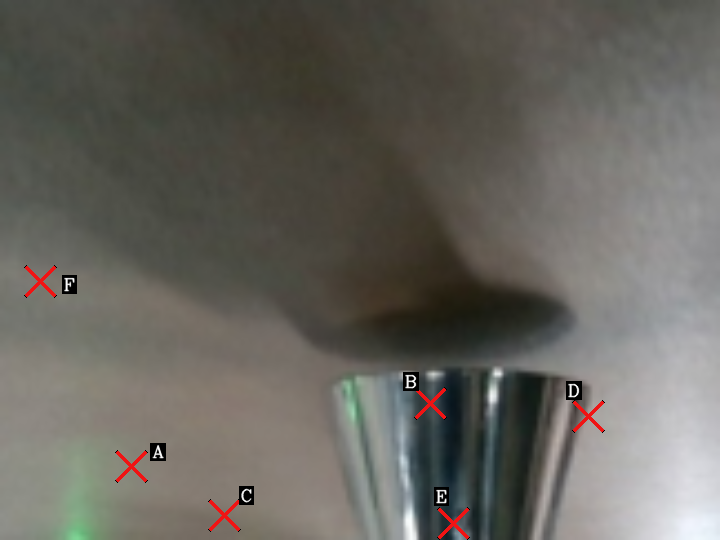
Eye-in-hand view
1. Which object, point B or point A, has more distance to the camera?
Point A is the farther one.
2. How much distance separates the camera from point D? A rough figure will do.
About 9 inches from the camera.
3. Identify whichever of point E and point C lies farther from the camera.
It would be point C.
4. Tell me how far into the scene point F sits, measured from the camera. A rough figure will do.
The depth is 5 inches.
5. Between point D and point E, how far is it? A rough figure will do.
Roughly 4 inches.
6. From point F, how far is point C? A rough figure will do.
It comes to 10 inches.
